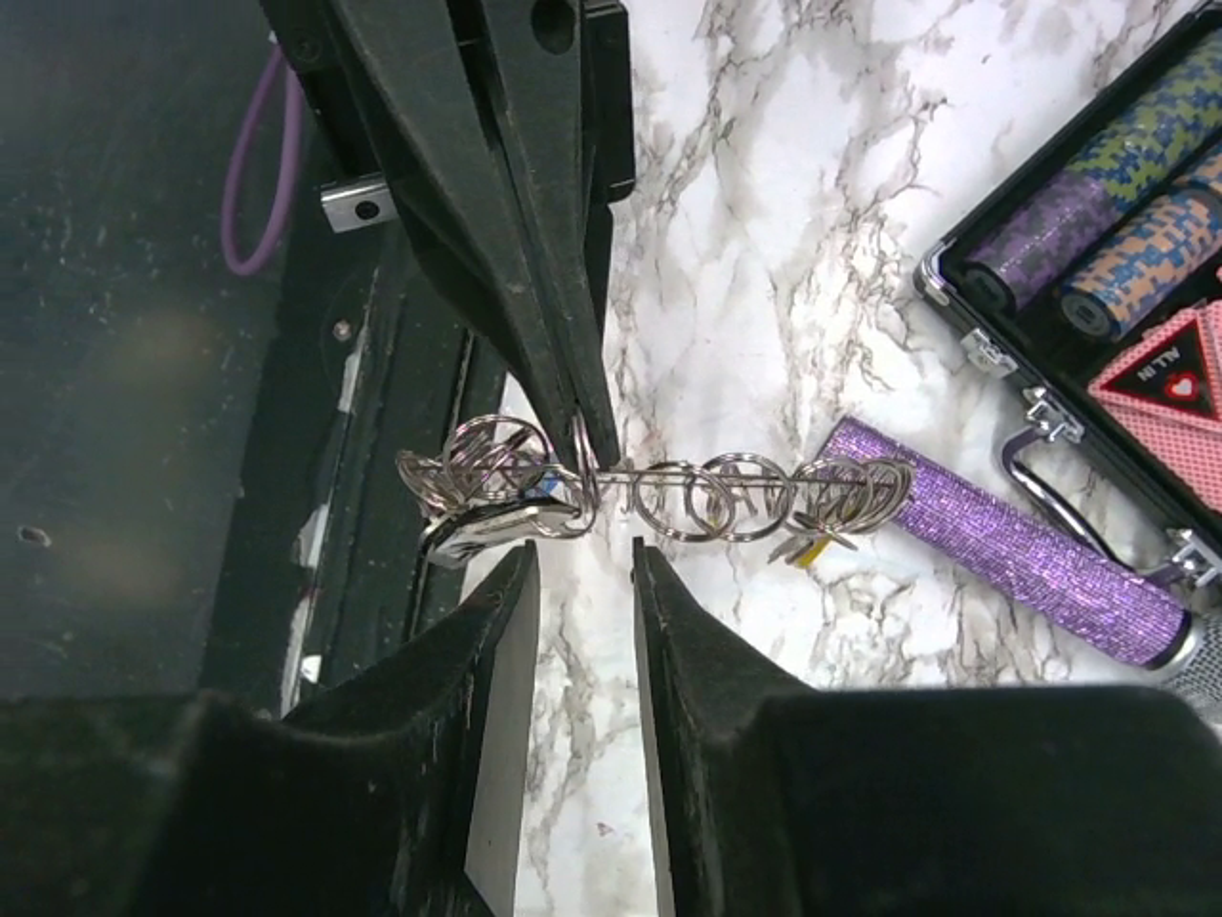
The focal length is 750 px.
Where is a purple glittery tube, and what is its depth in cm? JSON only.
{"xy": [1020, 554], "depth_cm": 36.2}
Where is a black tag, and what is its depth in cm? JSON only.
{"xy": [1173, 381], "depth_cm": 37.4}
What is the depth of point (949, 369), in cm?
41.2
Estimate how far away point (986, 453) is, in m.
0.406
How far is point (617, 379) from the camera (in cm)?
43.8
